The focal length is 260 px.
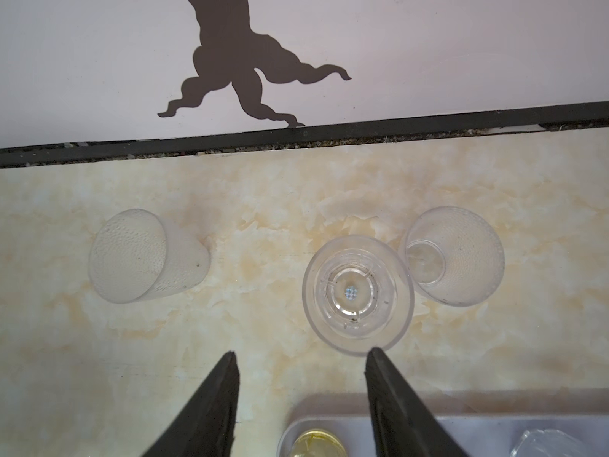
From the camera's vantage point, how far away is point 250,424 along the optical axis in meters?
0.272

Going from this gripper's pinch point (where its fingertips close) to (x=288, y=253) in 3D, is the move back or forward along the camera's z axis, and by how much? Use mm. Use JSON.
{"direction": "forward", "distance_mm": 206}

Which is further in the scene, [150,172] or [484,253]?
[150,172]

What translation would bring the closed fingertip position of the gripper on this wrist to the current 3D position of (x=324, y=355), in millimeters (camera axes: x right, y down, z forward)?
(23, 78, 179)

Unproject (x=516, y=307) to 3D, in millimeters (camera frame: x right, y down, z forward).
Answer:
(209, 72, 259)

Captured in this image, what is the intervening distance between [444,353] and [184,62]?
392 mm

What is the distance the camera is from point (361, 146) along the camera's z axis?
1.031ft

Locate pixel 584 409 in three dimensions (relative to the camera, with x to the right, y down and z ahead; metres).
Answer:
(0.247, 0.148, 0.236)

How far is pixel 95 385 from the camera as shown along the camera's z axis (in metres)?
0.303

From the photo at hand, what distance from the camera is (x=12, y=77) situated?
0.284 metres

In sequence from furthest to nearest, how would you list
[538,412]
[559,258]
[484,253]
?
[559,258], [538,412], [484,253]

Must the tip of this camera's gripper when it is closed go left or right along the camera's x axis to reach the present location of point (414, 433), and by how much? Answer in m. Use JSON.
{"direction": "right", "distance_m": 0.027}

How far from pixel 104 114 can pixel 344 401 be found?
1.469 ft

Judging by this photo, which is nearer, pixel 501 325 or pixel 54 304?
pixel 501 325

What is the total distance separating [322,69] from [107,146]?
0.348 m

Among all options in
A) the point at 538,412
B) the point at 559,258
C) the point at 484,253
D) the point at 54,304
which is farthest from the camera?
the point at 54,304

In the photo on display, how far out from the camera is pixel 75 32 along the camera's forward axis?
0.237m

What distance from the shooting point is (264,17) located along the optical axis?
0.228 m

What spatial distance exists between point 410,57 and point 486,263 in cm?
20.5

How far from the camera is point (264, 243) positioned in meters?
0.308

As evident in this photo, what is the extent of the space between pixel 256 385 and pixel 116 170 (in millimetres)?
329

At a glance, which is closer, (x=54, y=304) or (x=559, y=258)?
(x=559, y=258)

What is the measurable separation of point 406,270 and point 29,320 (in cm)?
46.2

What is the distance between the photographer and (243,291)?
30.1 centimetres

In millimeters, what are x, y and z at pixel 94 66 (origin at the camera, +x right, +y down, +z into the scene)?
(-232, -169, 273)

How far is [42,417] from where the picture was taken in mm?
304

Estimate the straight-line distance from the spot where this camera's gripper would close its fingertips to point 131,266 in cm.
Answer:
19.7
